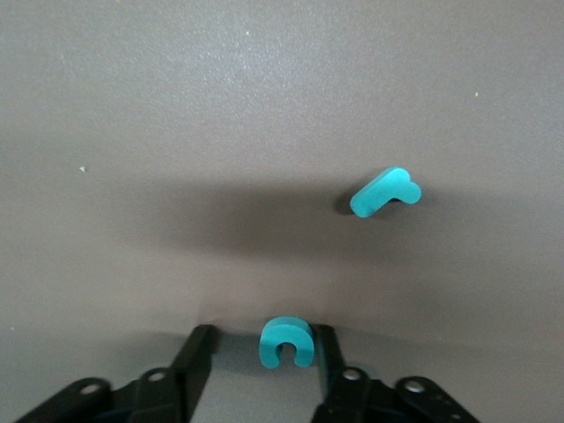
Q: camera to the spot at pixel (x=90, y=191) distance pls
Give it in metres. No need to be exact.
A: 0.14 m
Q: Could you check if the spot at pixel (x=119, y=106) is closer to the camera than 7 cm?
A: no
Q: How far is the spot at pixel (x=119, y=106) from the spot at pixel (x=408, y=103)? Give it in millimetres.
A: 114 mm
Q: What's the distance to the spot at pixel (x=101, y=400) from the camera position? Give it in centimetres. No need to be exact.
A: 10 cm
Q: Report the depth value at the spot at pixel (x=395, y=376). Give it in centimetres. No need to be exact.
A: 16 cm
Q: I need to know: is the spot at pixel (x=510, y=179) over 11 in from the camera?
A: no
